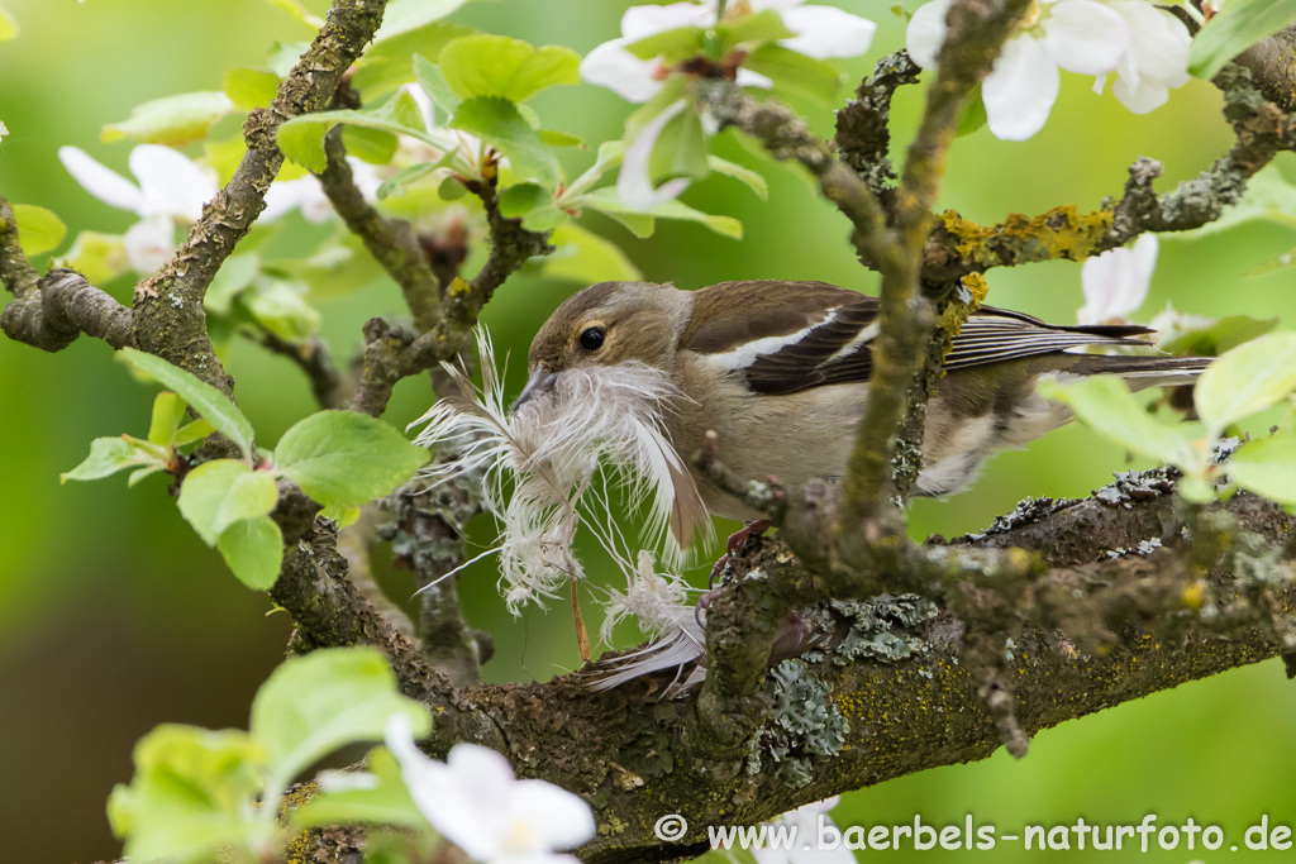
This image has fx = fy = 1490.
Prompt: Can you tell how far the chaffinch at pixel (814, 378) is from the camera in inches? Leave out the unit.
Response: 12.7

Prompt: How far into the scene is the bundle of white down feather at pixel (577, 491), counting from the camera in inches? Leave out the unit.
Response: 10.5

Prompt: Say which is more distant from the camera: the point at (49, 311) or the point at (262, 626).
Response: point at (262, 626)

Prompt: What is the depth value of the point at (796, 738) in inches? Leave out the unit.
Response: 10.2

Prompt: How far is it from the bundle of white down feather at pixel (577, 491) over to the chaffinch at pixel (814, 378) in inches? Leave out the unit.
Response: 3.0

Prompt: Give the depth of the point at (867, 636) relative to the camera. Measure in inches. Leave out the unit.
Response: 10.6

